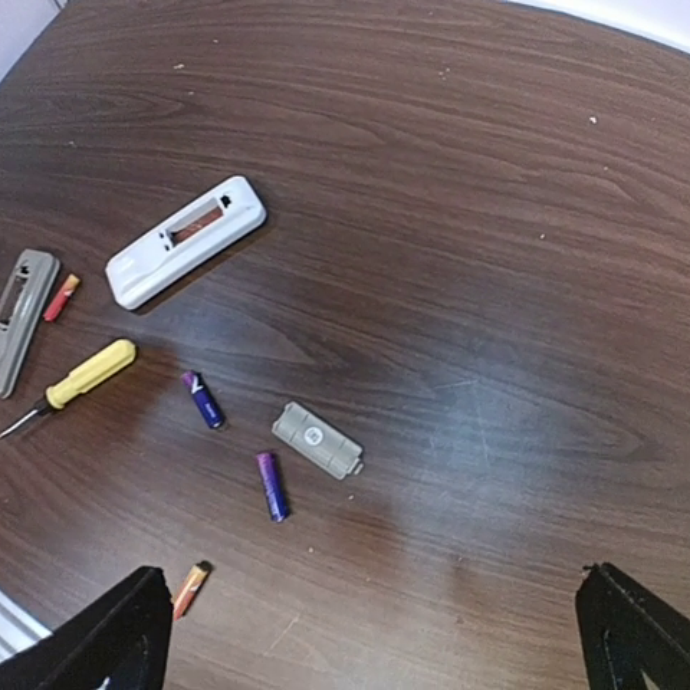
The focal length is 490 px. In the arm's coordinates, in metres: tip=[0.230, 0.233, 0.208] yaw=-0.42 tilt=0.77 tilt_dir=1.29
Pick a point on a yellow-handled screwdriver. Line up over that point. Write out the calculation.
Yellow-handled screwdriver: pixel (107, 362)
Going straight down, the gripper lands at: (417, 541)
Offset right in the image: about -0.216 m
Offset up in the image: about 0.116 m
Image right, in the arm's axes = (cos(yaw), sin(yaw)) = (cos(-0.42), sin(-0.42)) = (0.913, -0.408)
Image up, in the arm's axes = (-sin(yaw), cos(yaw)) = (0.408, 0.913)
Move = offset right * image right + offset up * image up = -0.216 * (0.913, -0.408) + 0.116 * (0.408, 0.913) = (-0.150, 0.194) m
New position = tip + move = (0.230, 0.233) + (-0.150, 0.194) = (0.080, 0.427) m
Distance to move = sqrt((-0.150)^2 + 0.194^2) = 0.245 m
Lined up to begin with (within 0.02 m)? 0.245 >= 0.02, so no
